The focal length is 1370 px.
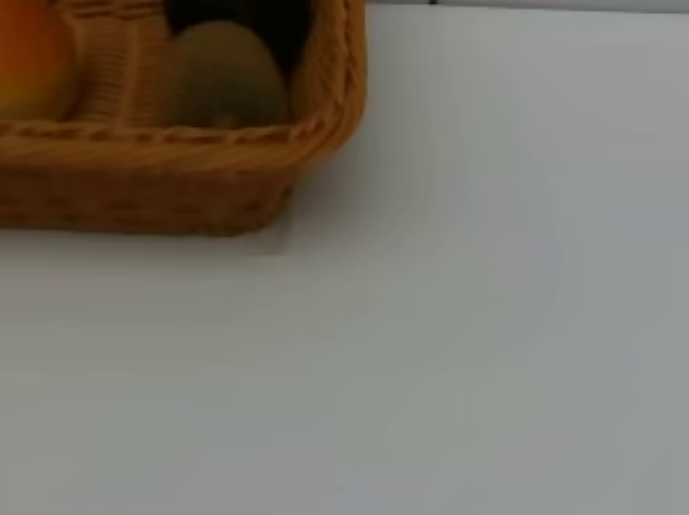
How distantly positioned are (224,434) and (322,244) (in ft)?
0.318

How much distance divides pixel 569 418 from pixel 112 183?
17.3 centimetres

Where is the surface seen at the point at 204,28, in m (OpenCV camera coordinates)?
(-0.050, -0.082, 0.501)

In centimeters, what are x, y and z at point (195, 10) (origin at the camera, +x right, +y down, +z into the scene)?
(-5.5, -9.1, 51.5)

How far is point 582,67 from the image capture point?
0.597 metres

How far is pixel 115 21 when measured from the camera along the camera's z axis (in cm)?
59.4

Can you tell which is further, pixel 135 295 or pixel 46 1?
pixel 46 1

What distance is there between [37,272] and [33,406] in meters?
0.064

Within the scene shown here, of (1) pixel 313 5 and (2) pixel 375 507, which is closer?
(2) pixel 375 507

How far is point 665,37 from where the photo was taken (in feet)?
2.013

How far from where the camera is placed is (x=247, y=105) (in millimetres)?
485

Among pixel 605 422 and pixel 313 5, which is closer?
pixel 605 422

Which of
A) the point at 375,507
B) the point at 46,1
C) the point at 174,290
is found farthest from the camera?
the point at 46,1

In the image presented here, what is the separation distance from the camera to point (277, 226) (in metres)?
0.518

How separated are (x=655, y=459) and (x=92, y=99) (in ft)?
0.872

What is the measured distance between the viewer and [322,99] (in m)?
0.479

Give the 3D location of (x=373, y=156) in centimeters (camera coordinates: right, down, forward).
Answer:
(1.1, -4.0, 55.0)

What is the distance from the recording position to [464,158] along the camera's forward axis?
550mm

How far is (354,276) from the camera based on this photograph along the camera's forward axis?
50.0cm

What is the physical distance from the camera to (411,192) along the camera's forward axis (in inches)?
21.03

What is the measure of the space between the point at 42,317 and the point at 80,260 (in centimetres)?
3.1

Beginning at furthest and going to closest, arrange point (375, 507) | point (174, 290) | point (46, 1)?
point (46, 1), point (174, 290), point (375, 507)

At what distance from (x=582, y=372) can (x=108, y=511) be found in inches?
6.55
